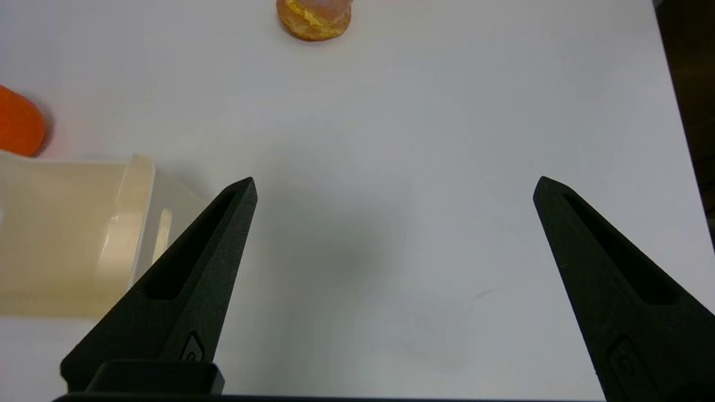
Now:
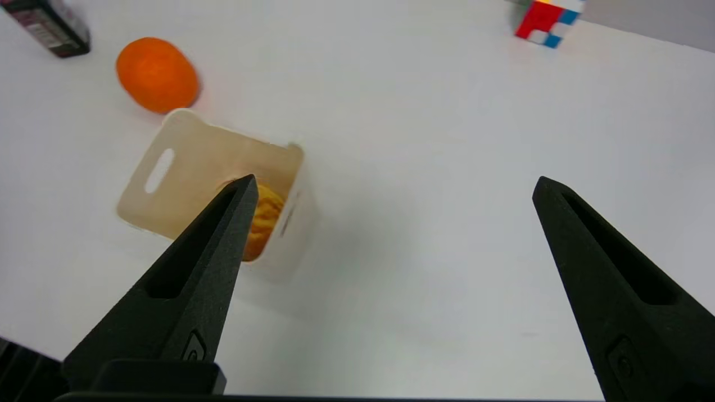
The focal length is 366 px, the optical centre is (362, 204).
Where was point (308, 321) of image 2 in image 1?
[239, 352]
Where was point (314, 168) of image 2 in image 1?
[204, 177]
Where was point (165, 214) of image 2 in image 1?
[5, 288]
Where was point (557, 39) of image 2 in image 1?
out of view
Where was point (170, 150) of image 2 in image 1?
out of view
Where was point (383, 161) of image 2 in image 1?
[281, 146]
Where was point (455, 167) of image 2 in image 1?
[362, 130]
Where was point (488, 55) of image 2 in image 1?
out of view
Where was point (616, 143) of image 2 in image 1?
[527, 57]
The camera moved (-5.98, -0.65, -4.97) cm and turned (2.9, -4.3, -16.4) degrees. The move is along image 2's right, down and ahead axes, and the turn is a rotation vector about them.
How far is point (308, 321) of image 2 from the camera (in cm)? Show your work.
In image 1: (239, 352)
Lens distortion: small
With the camera's turn undone = (239, 352) rotated by (-2.9, 4.3, 16.4) degrees = (228, 333)
Parallax in x = 228 − 308 = -80 px
Pixels from centre = 228 − 362 = -134 px
Depth = (focal length × move right − pixels from centre × move ahead) / parallax = (366 × (-5.98) − (-134) × (-4.97)) / (-80) = (-2188.68 − 665.98) / (-80) = -2854.66 / (-80) = 35.7 cm
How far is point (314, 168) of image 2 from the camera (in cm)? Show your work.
In image 1: (204, 177)
Lens distortion: small
With the camera's turn undone = (204, 177) rotated by (-2.9, 4.3, 16.4) degrees = (247, 158)
Parallax in x = 247 − 314 = -67 px
Pixels from centre = 247 − 362 = -115 px
Depth = (focal length × move right − pixels from centre × move ahead) / parallax = (366 × (-5.98) − (-115) × (-4.97)) / (-67) = (-2188.68 − 571.55) / (-67) = -2760.23 / (-67) = 41.2 cm
